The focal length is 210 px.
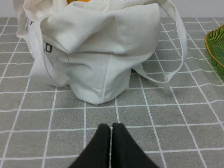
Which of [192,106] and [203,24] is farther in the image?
[203,24]

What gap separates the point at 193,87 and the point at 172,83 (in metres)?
0.035

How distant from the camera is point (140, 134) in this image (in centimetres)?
28.6

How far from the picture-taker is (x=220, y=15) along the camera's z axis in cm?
59.7

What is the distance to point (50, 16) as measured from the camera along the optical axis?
0.672ft

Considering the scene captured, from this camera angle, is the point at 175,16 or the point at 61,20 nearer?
the point at 61,20

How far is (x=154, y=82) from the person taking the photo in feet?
1.213

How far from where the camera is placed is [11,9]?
0.526m

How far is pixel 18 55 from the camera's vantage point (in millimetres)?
414

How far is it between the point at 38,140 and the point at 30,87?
10.9cm

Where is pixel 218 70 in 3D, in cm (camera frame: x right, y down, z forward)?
(19.6, -2.5, 39.6)

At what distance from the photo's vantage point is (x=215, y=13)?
0.593 metres

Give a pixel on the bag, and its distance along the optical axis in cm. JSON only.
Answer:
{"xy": [97, 53], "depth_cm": 25.0}

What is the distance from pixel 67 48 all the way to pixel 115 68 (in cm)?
7.0

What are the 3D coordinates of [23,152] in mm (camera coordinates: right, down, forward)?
(-109, 84, 258)

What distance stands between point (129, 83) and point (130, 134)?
0.348 feet

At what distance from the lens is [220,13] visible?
1.949 ft

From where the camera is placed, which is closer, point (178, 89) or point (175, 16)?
point (175, 16)
